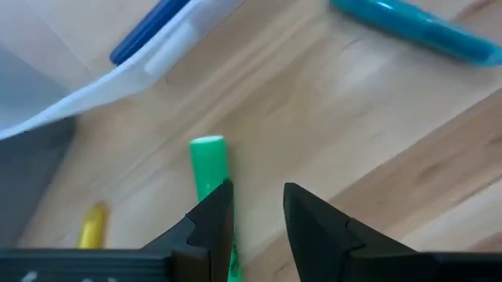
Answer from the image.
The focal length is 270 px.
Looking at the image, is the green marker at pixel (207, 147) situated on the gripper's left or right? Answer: left
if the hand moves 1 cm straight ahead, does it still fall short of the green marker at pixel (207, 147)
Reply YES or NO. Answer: YES
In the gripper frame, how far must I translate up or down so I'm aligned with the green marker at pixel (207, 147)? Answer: 1.1 cm up
